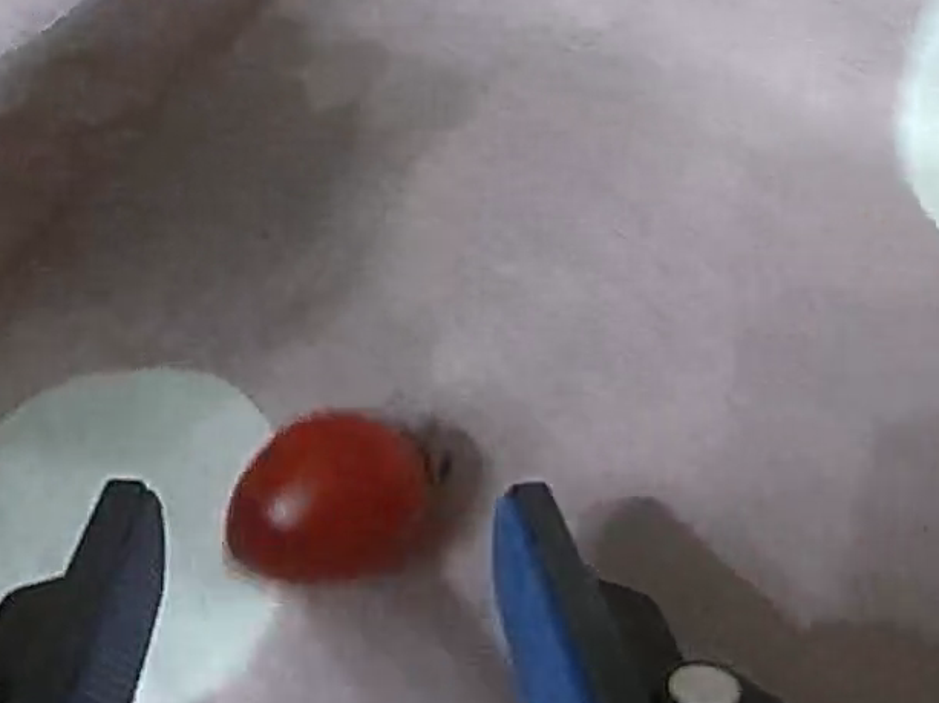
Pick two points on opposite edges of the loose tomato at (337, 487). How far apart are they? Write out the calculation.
Actual size ~ 2.7 cm
Edges: (322, 583), (351, 409)
Size in the image = sqrt((351 - 322)**2 + (583 - 409)**2) = 176 px
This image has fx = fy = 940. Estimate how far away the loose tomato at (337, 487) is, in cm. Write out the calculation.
Distance from the camera = focal length * actual size / size in the image = 940 * 2.7 / 176 = 14.4 cm
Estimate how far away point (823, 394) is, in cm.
14.0
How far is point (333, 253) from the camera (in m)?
0.18
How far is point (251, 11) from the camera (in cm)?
20.3
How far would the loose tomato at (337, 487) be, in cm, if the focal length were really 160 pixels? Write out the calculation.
Distance from the camera = focal length * actual size / size in the image = 160 * 2.7 / 176 = 2.5 cm
